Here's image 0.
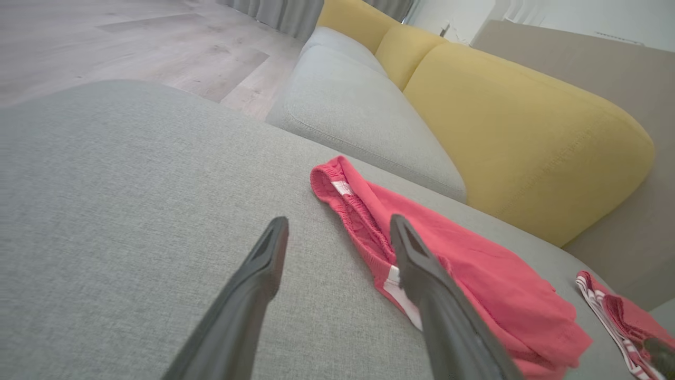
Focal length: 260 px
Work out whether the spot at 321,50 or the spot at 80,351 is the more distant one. the spot at 321,50
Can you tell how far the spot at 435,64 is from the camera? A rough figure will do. around 126 cm
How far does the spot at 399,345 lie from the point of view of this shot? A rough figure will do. around 20 cm
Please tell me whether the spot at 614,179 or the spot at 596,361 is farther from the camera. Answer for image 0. the spot at 614,179
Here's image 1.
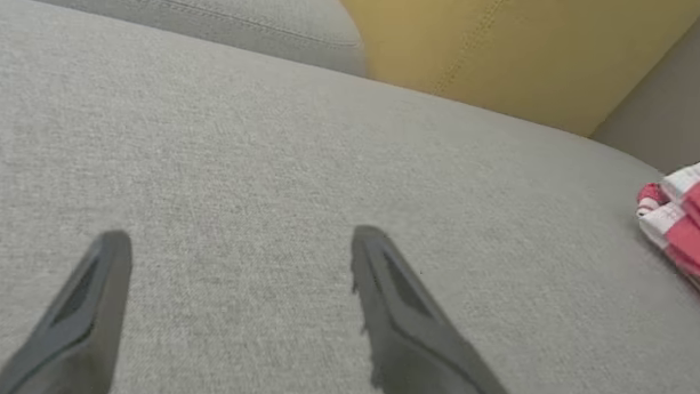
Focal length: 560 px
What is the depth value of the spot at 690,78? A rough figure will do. around 75 cm
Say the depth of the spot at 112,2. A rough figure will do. around 44 cm
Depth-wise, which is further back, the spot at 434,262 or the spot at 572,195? the spot at 572,195
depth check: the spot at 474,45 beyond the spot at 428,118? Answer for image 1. yes
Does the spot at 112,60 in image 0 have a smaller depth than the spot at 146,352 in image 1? no
